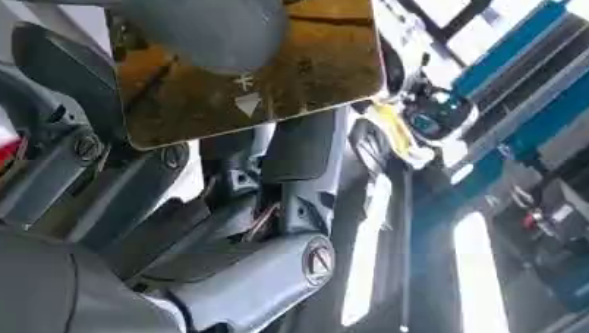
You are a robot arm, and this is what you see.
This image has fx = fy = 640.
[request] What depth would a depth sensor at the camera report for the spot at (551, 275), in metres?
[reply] 2.19 m
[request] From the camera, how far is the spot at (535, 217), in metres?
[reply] 2.19 m
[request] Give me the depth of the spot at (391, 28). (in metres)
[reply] 1.92 m
